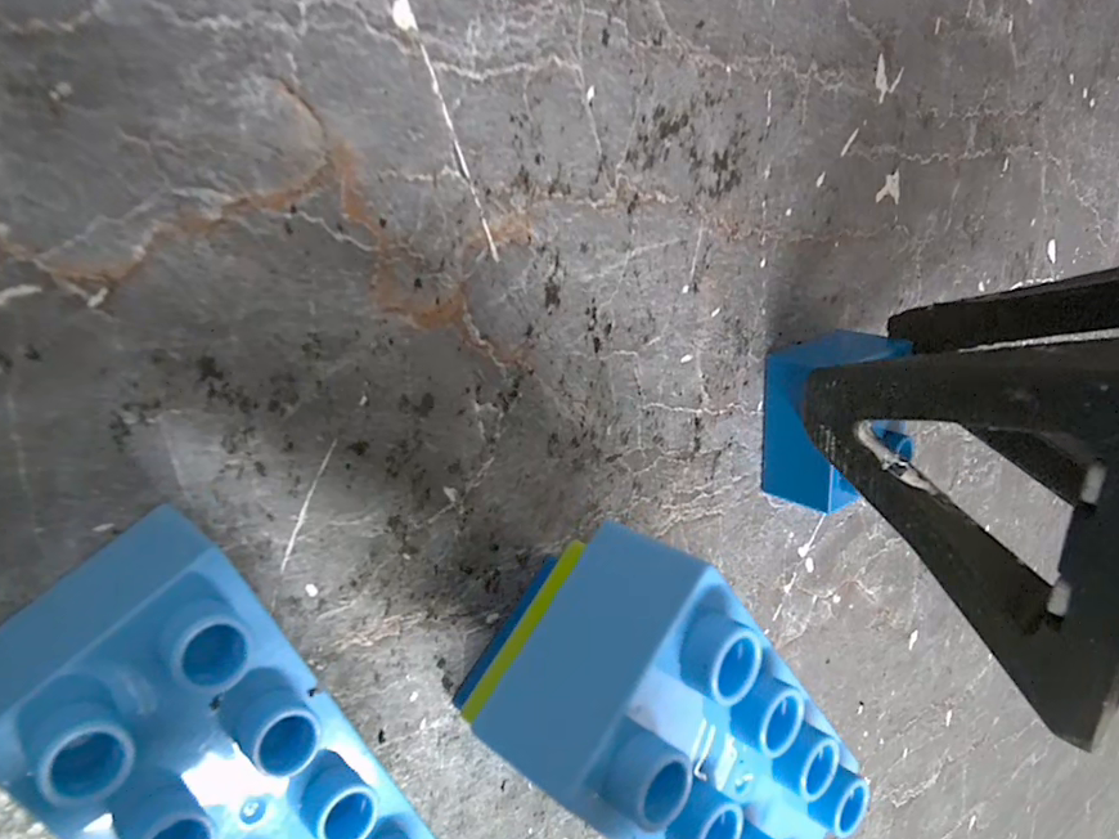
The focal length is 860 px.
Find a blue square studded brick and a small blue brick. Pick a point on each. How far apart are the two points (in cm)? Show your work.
Blue square studded brick: at (634, 698), depth ≈ 10.4 cm
Small blue brick: at (138, 703), depth ≈ 10.0 cm
Difference in the image plane ≈ 5.8 cm
Depth difference = 10.4 - 10.0 = 0.4 cm
Distance = sqrt(difference in the image plane^2 + depth difference^2) = sqrt(5.8^2 + 0.4^2) = 5.8 cm
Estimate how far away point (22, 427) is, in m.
0.102
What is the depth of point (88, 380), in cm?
10.5
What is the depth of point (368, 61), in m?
0.119
